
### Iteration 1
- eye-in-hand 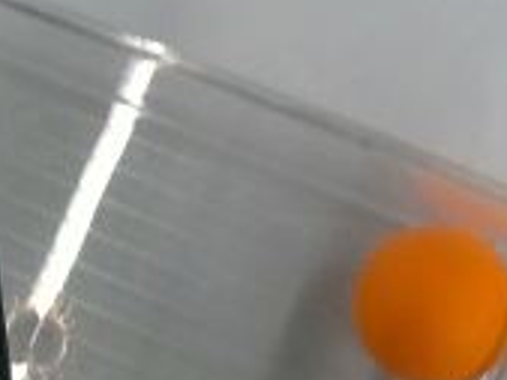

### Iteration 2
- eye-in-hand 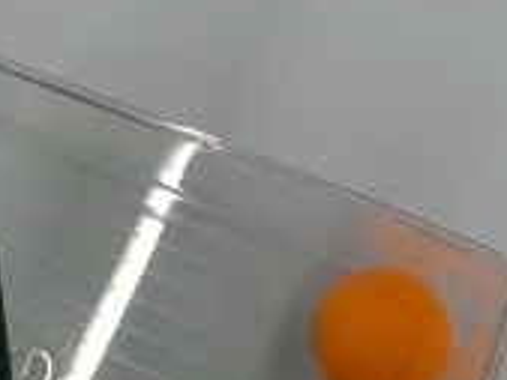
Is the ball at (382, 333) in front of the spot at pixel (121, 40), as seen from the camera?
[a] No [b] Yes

[b]

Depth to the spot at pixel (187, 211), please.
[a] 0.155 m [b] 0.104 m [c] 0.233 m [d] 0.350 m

[c]

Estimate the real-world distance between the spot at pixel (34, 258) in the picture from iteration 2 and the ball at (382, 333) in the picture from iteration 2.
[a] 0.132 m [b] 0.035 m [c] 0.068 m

[a]

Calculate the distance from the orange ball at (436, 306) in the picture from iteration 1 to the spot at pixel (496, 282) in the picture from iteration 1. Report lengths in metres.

0.015 m.

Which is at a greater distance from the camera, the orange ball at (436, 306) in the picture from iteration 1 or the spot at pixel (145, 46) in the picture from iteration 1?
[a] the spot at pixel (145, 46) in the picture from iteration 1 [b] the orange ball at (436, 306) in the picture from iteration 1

[a]

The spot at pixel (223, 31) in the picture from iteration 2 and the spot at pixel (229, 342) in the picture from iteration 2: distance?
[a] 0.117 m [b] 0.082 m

[a]

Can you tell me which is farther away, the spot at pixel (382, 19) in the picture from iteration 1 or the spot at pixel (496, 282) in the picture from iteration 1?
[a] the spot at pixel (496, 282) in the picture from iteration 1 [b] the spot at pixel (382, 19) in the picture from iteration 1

[b]

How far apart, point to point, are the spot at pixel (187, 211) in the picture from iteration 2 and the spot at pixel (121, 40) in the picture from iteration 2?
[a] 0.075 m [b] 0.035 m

[a]

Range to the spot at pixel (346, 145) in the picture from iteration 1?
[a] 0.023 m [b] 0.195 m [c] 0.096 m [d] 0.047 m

[b]

